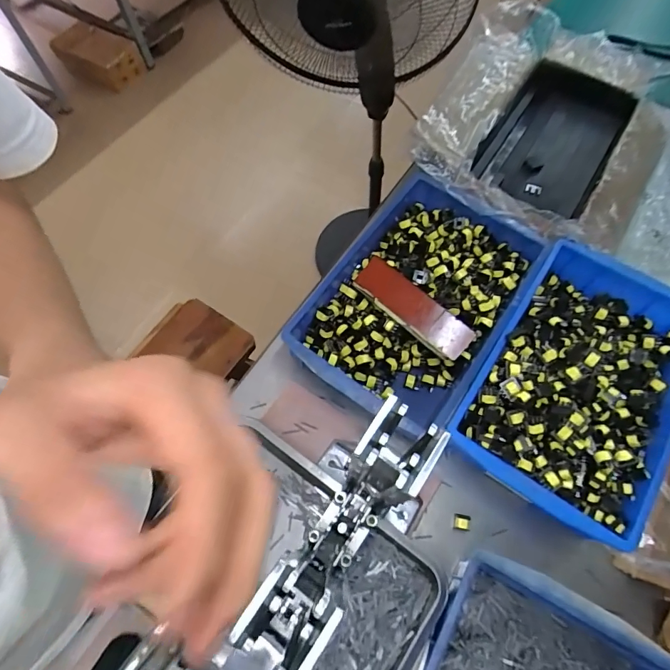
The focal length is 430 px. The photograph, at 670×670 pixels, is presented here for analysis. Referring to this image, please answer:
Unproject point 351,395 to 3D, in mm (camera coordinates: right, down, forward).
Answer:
(21, 77, 544)

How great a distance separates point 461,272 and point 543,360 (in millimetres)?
173

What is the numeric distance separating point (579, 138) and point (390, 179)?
55.4cm

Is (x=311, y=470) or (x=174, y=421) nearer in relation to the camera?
(x=174, y=421)

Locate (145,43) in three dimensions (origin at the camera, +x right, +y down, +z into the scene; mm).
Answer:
(-929, -1429, 2115)

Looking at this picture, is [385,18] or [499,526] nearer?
[499,526]

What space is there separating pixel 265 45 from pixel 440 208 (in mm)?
481

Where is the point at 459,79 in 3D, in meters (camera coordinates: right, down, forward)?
(0.217, -0.446, 0.753)

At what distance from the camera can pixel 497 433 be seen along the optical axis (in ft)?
1.700

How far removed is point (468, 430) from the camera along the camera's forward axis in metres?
0.537

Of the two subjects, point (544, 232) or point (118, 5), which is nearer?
point (544, 232)

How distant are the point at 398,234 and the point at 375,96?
0.480 meters

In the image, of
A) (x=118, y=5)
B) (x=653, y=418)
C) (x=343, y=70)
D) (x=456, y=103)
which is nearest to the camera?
(x=653, y=418)

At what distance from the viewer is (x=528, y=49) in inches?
30.92

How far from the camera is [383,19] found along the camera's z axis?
0.694 metres

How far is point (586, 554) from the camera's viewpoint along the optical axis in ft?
1.777

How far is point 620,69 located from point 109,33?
2199 mm

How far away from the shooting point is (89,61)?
2.031 meters

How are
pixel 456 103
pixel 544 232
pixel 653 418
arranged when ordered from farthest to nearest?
1. pixel 456 103
2. pixel 544 232
3. pixel 653 418

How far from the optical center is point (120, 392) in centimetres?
16.5

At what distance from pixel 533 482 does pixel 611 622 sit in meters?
0.145

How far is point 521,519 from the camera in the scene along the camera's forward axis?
555mm

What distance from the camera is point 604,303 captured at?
61.4cm
